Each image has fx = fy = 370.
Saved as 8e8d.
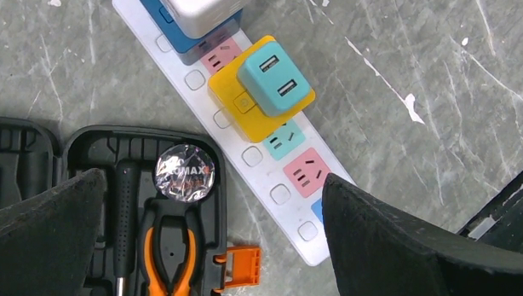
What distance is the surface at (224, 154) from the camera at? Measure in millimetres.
roughly 346 mm
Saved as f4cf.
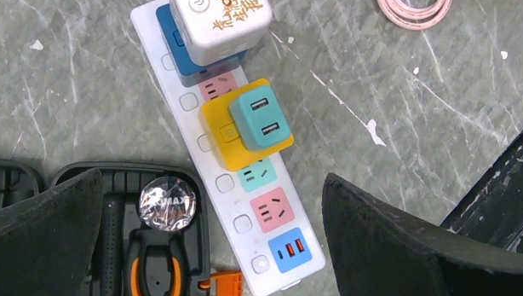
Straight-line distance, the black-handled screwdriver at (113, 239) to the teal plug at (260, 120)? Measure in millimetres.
roughly 194 mm
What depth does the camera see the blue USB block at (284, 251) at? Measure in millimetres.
roughly 355 mm
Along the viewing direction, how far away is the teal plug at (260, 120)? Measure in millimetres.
roughly 248 mm
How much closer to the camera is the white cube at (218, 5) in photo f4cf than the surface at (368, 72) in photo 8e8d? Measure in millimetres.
136 mm
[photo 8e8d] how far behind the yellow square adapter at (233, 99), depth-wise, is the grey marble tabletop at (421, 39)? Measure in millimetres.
roughly 105 mm
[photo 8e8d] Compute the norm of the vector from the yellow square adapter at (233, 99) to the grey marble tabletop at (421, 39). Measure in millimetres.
roughly 216 mm
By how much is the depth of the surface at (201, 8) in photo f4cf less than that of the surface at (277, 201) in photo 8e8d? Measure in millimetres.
106 mm
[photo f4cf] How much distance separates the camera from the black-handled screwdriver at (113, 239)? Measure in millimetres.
roughly 335 mm
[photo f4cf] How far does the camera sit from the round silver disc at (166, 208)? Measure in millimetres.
roughly 339 mm
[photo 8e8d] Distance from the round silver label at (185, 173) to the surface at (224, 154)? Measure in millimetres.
roughly 43 mm
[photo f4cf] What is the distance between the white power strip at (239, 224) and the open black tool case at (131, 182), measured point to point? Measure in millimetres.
roughly 112 mm
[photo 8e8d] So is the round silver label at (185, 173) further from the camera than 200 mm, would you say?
yes
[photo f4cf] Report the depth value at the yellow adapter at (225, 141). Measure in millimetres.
roughly 285 mm
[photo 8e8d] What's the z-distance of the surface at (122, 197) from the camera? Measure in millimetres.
roughly 324 mm
